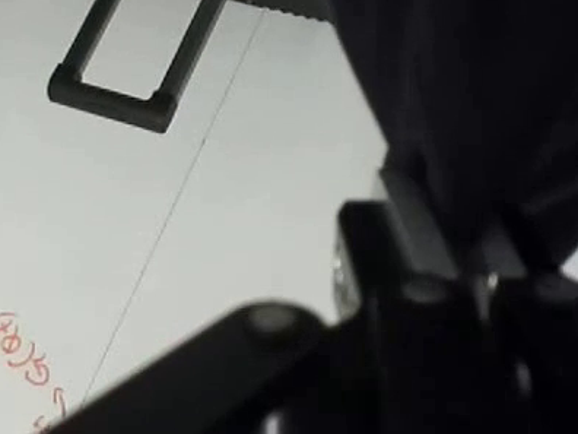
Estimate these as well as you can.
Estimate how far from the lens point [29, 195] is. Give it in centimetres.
157.3 cm
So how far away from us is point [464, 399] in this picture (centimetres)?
10.4 cm
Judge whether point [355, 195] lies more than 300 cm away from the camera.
nope
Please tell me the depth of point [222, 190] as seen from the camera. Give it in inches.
60.7 in
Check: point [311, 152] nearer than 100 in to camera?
yep
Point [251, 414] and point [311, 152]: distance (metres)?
1.442 m
